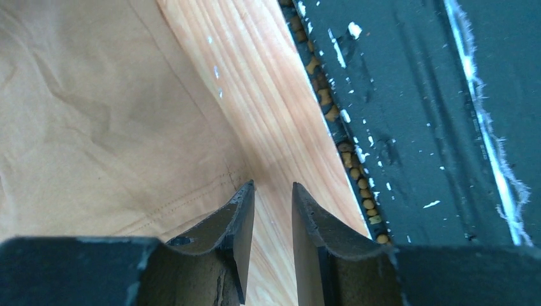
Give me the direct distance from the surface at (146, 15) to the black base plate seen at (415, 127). around 6.1 in
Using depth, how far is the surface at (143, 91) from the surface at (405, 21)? around 5.6 in
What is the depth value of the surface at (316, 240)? around 3.0 in
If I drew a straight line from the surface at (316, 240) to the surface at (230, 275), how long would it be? around 1.0 in
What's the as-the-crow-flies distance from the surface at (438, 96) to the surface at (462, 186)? around 2.1 in
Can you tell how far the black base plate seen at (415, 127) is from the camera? around 5.7 in
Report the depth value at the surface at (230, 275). around 2.5 in
